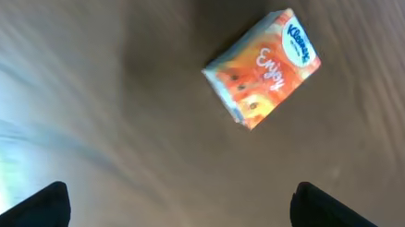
- distance from fingertips to the small orange tissue pack @ (262, 68): 13 cm.
